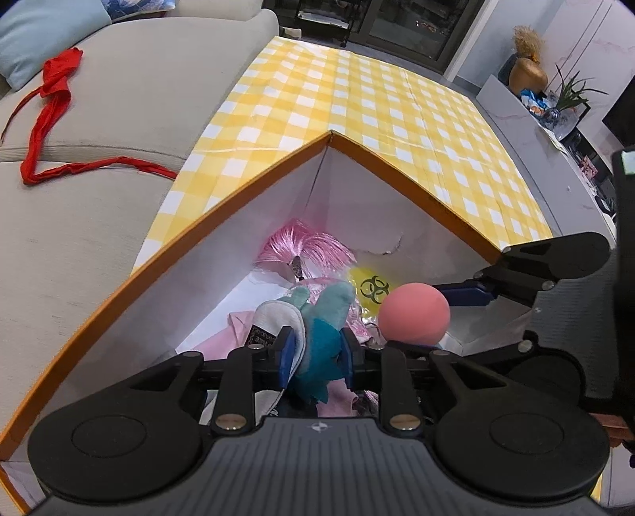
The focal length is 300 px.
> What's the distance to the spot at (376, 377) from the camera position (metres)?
The camera is 0.099 metres from the spot at (376, 377).
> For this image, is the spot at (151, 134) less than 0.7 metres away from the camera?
yes
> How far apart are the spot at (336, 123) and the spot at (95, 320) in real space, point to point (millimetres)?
approx 408 millimetres
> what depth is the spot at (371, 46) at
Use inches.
That's 76.7 inches.
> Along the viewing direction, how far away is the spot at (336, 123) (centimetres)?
Approximately 40.8 centimetres.
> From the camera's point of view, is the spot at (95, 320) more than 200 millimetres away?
no
